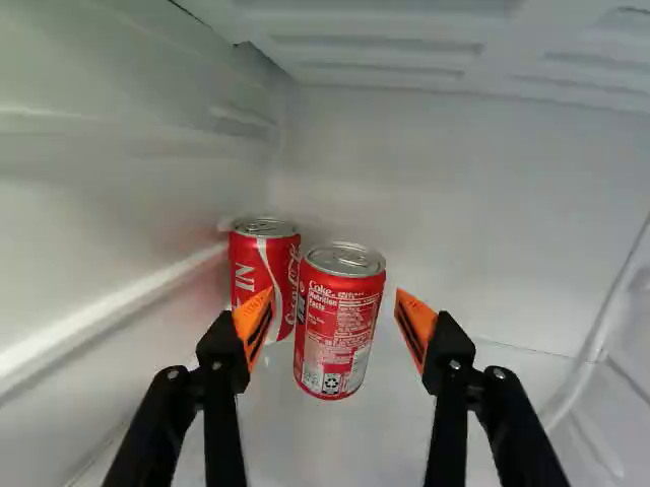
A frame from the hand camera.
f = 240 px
(1) Camera-to-pixel x=580, y=211 range?
A. 4.8 cm
B. 21.7 cm
C. 46.2 cm
D. 10.1 cm
Solution: B
(2) What's the distance to pixel x=486, y=329 from the camera position?
A. 18.9 cm
B. 26.8 cm
Solution: B
(3) How far back from the lens is pixel x=500, y=451?
A. 16.9 cm
B. 9.7 cm
Solution: B
(4) How far is pixel x=467, y=178 from me, looking through this camera?
A. 11.0 cm
B. 22.7 cm
Solution: B
(5) From the camera's viewpoint, is pixel x=355, y=252 closer in than pixel x=546, y=205?
A. Yes
B. No
Solution: A
(6) So how far away from us is pixel x=153, y=43 in this picture?
A. 3.0 cm
B. 7.4 cm
C. 11.7 cm
D. 4.8 cm
Solution: C
